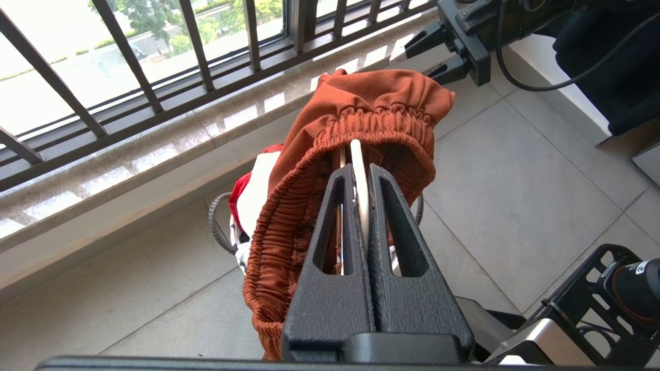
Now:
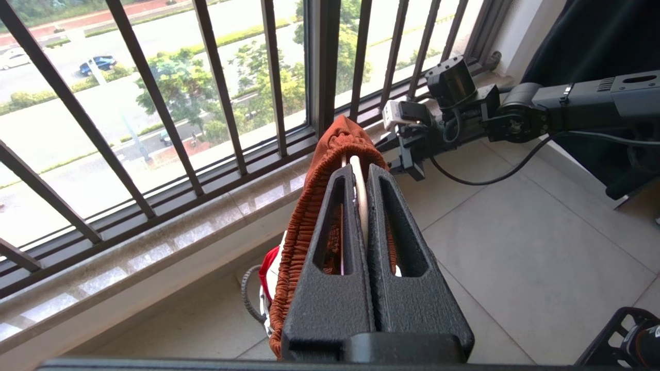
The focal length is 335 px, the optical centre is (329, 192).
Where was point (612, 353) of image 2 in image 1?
[588, 287]
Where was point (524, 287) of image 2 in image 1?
[499, 221]
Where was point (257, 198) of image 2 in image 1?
[227, 119]
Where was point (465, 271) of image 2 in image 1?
[444, 204]
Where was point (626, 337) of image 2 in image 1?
[604, 273]
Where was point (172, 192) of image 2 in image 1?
[125, 107]
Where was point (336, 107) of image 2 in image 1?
[318, 16]
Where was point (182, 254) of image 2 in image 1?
[142, 178]
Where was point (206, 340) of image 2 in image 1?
[175, 268]
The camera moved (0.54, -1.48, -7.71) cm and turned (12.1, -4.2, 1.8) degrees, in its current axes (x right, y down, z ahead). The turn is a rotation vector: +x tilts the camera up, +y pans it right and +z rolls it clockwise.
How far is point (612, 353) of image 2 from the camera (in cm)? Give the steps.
Same point in image 1: (588, 287)
Lens distortion: small
Corrected for the turn = (588, 287) rotated by (-12.1, 4.2, -1.8) degrees = (661, 369)
Shift in x = 661 - 612 = 49 px
Pixels from centre = 661 - 329 = 332 px
Depth = (focal length × move right - pixels from centre × move ahead) / shift = (335 × 0.54 - 332 × (-7.71)) / 49 = (180.9 - (-2559.72)) / 49 = 2740.62 / 49 = 55.9 cm
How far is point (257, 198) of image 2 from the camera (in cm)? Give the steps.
Same point in image 1: (227, 119)
Lens distortion: small
Corrected for the turn = (227, 119) rotated by (-12.1, 4.2, -1.8) degrees = (254, 194)
Shift in y = 194 - 198 = -4 px, too small to triangulate
Estimated depth ≈ 97.8 cm
